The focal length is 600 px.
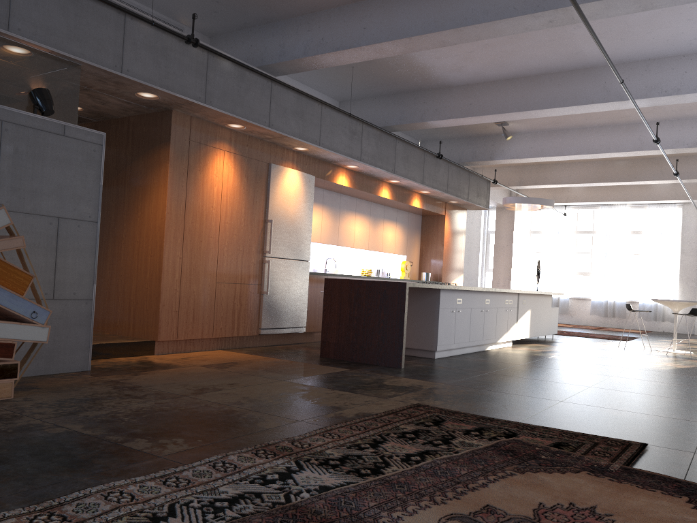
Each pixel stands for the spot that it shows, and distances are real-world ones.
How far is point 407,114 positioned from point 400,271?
3836 mm

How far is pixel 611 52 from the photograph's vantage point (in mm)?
7517

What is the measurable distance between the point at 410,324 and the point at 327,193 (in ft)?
10.3

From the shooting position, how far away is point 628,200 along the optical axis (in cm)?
1583

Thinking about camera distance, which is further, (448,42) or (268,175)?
(268,175)

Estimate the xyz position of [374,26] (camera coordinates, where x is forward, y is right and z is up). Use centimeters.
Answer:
(642, 0, 264)

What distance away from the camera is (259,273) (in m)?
7.93

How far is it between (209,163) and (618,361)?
6251 mm

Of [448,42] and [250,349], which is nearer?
[448,42]

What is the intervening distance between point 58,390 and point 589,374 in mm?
5532

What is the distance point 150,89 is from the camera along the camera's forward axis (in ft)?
19.6

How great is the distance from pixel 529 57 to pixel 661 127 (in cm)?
375

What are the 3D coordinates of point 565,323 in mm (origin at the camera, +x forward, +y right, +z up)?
(19255, 6129, -1547)

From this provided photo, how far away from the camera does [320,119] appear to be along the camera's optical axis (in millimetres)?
8096

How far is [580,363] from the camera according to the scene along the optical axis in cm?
825

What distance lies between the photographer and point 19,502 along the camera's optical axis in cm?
233

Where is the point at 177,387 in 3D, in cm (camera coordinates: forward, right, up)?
(486, -159, -91)

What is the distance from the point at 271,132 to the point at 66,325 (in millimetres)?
3417

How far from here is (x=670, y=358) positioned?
967cm

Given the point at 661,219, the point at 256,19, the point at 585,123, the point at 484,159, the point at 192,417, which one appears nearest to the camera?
the point at 192,417

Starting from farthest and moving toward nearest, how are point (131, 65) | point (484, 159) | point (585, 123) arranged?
1. point (484, 159)
2. point (585, 123)
3. point (131, 65)

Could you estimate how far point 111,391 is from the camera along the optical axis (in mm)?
4548

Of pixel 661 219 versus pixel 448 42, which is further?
pixel 661 219
